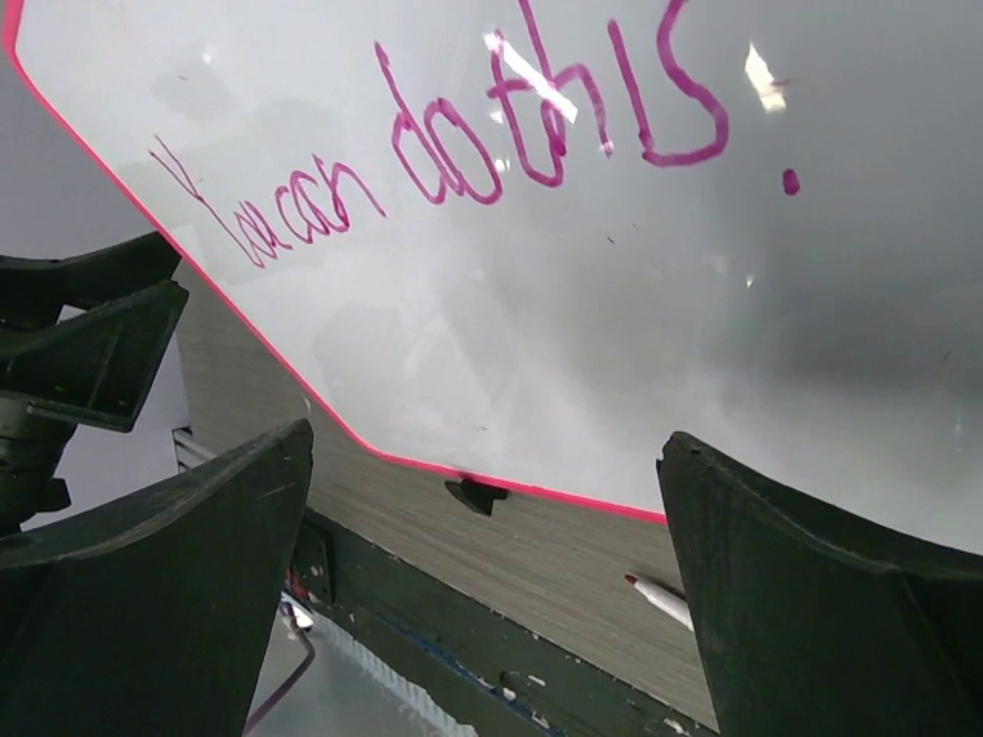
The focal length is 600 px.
Query: What's the approach-axis offset to the whiteboard @ (x=544, y=237) from the fingertips?
Result: Approx. 47 mm.
Query: how far ahead along the gripper direction is the marker @ (x=664, y=599)
Result: Approx. 11 mm.
Query: The gripper needs to line up with the marker @ (x=664, y=599); what side-to-side move does that take?
Result: Right: 79 mm.
